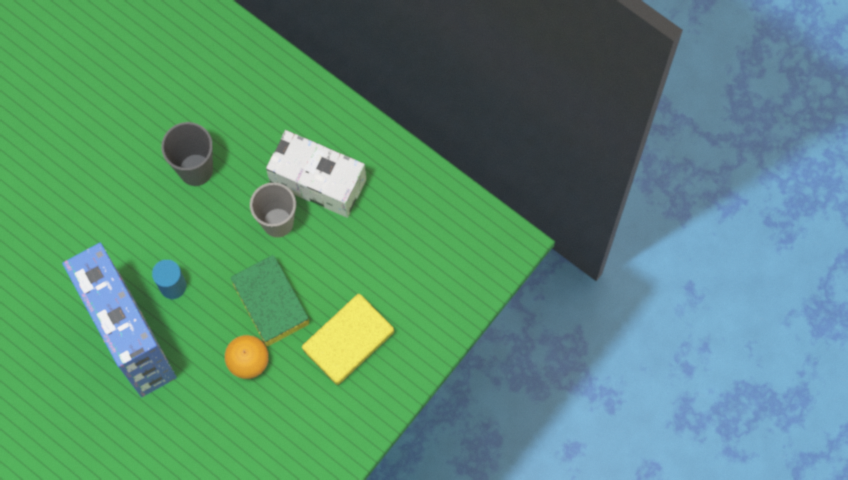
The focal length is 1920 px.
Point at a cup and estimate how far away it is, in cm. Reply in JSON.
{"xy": [189, 152], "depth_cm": 286.1}
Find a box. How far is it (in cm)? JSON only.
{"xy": [119, 320], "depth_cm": 258.8}
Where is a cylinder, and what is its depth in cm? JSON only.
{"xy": [169, 279], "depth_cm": 274.7}
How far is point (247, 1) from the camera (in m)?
3.690
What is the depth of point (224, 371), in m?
2.786
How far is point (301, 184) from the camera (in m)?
2.788
